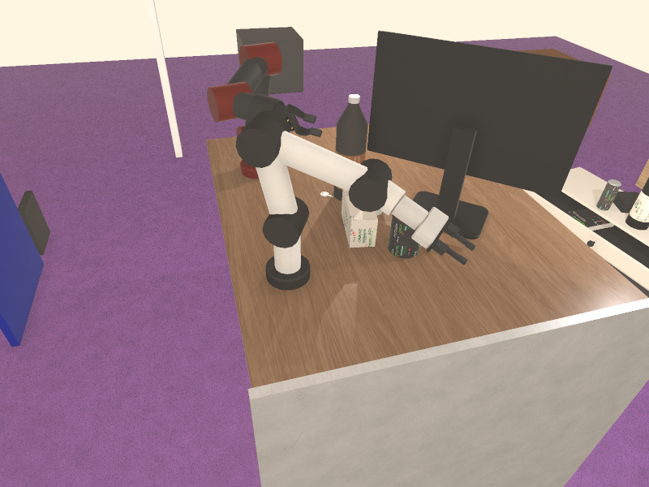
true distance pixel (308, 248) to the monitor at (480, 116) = 0.548 meters
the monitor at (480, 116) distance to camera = 1.130 meters
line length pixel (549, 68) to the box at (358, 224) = 0.555 meters
